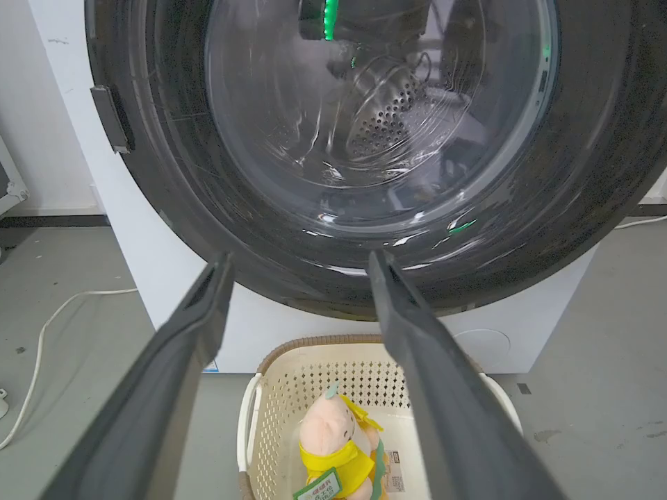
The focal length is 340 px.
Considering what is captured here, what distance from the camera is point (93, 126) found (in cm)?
32.7

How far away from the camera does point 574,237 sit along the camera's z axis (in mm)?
349

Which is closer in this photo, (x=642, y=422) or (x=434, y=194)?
(x=434, y=194)

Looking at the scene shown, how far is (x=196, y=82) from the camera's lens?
12.41 inches

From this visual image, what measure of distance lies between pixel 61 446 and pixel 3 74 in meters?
0.915

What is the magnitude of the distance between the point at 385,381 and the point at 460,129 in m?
0.372

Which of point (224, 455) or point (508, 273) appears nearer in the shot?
point (508, 273)

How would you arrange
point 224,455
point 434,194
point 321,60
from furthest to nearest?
point 224,455 → point 434,194 → point 321,60

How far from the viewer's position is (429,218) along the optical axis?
0.407 metres

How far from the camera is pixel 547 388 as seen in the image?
59.9 centimetres

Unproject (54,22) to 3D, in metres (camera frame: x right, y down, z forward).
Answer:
(-0.252, -0.207, 0.273)

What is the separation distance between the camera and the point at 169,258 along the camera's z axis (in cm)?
42.8

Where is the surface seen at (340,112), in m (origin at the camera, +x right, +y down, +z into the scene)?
(0.006, -0.151, 0.369)

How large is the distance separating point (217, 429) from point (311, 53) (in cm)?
55.0

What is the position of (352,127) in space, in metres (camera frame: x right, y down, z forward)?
(0.020, -0.138, 0.379)

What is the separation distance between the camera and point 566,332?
0.697 m

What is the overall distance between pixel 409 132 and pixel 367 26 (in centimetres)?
11.7

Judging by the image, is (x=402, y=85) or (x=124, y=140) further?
(x=402, y=85)

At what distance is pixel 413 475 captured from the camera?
481 millimetres

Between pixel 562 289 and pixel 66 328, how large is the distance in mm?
937

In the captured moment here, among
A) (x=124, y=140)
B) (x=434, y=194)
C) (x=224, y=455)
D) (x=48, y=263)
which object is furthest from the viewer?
(x=48, y=263)

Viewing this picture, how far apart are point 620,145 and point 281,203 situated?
0.333 meters

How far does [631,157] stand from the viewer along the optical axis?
303mm
